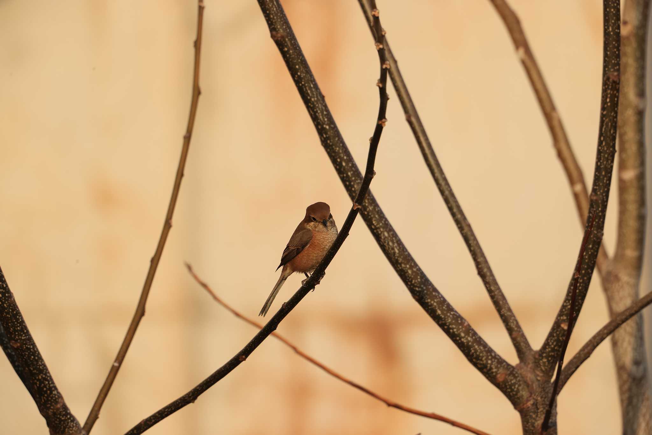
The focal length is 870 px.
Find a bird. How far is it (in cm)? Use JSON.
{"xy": [305, 246], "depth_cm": 114.6}
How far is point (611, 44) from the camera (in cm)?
113.5
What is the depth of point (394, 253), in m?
1.173
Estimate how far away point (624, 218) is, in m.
1.522
